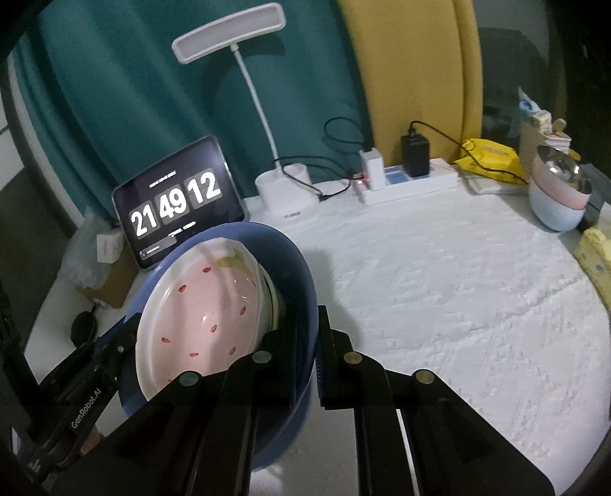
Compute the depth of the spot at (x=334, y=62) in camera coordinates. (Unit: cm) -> About 29.8 cm
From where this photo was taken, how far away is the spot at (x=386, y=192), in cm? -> About 36.0 cm
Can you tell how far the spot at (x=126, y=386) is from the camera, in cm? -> About 11.1 cm
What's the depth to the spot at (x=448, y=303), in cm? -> About 22.1 cm
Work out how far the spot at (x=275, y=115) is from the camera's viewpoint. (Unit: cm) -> About 34.3 cm
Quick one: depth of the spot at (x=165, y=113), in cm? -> About 33.7 cm
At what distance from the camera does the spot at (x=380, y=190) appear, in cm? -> About 35.9 cm
